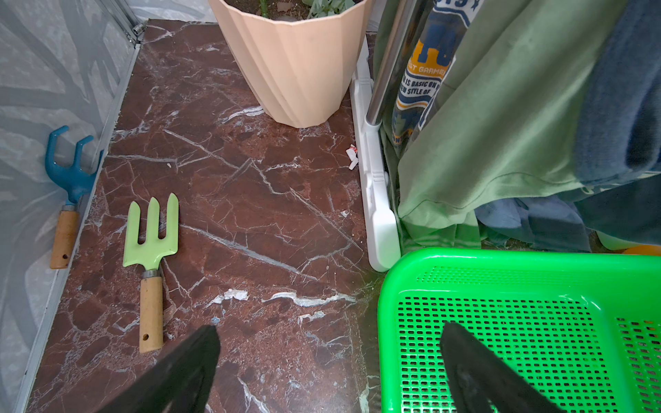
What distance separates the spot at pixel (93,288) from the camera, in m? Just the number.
0.302
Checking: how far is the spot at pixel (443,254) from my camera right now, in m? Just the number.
0.242
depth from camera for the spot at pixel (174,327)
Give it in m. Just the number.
0.295
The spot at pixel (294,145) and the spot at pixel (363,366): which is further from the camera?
spot at pixel (294,145)
